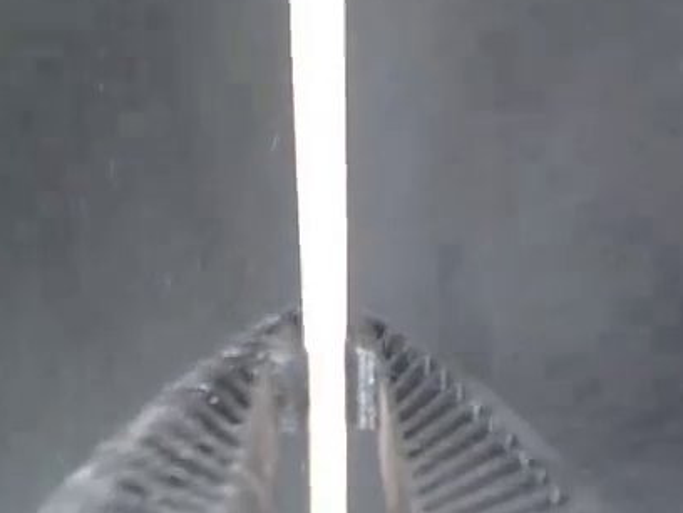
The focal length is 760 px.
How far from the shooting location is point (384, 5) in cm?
17.6

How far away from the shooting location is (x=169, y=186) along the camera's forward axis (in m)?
0.178

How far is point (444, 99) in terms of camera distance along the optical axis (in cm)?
18.1

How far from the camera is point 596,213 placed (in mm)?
190

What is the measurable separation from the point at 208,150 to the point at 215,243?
22 millimetres

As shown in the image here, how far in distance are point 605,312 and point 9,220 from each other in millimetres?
146

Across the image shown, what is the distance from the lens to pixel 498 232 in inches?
7.41

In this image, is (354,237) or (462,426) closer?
(462,426)

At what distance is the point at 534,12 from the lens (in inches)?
7.09

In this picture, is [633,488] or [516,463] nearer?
[516,463]

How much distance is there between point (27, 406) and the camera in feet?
0.599

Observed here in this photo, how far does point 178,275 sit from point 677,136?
0.422 feet

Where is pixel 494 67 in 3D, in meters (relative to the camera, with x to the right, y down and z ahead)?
(0.037, -0.046, 0.181)

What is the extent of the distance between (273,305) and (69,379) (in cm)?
5.0

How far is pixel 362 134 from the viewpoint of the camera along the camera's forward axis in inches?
7.12

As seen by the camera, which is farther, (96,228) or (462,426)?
(96,228)

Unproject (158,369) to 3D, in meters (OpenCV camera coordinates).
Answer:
(-0.044, 0.027, 0.184)

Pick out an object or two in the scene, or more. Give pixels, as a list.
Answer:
- single chopstick (315, 94)
